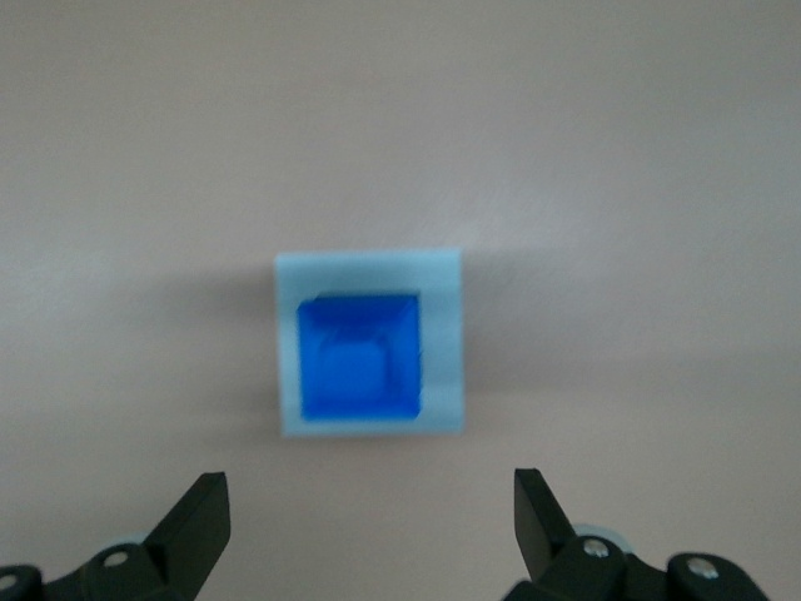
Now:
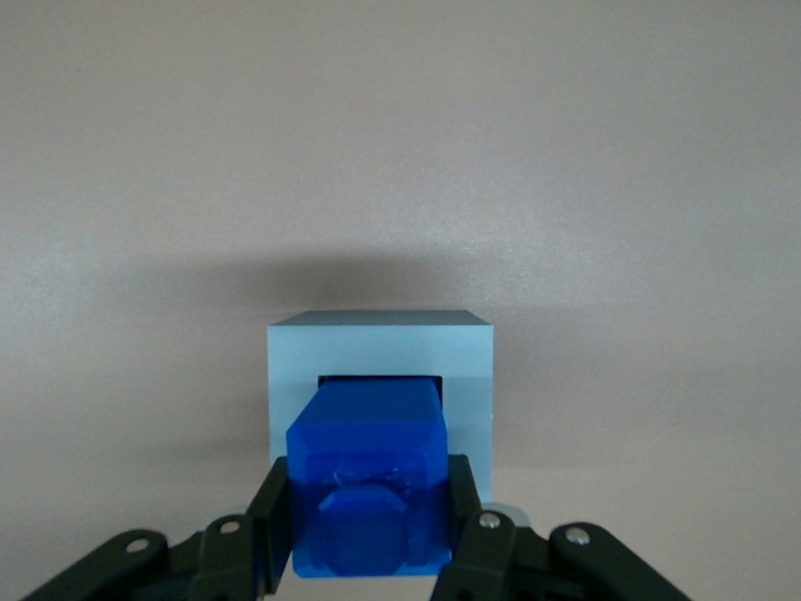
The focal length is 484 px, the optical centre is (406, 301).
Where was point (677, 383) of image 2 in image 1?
[637, 316]
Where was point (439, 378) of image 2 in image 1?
[416, 297]
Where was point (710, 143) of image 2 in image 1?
[661, 101]
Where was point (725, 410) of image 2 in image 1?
[680, 339]
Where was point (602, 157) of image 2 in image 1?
[565, 115]
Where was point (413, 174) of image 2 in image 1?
[399, 135]
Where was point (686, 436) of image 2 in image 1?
[646, 363]
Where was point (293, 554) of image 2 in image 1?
on the gripper
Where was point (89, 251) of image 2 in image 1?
[120, 208]
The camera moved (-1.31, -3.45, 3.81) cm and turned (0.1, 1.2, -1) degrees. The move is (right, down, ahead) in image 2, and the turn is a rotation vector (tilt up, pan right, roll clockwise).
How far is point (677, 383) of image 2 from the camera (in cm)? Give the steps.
Same point in image 1: (637, 316)
Lens distortion: small
Corrected for the turn = (637, 316) rotated by (-0.1, -1.2, 1) degrees = (624, 321)
Parallax in y = 321 - 383 = -62 px
Pixels from centre = 321 - 301 = 20 px
Depth = (focal length * move down - pixels from centre * move ahead) / parallax = (484 * (-3.45) - 20 * 3.81) / (-62) = (-1669.8 - 76.2) / (-62) = -1746 / (-62) = 28.2 cm
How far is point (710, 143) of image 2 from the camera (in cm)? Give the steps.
Same point in image 1: (661, 101)
Lens distortion: small
Corrected for the turn = (661, 101) rotated by (-0.1, -1.2, 1) degrees = (651, 108)
Parallax in x = 651 - 710 = -59 px
Pixels from centre = 651 - 406 = 245 px
Depth = (focal length * move right - pixels from centre * move ahead) / parallax = (484 * (-1.31) - 245 * 3.81) / (-59) = (-634.04 - 933.45) / (-59) = -1567.49 / (-59) = 26.6 cm
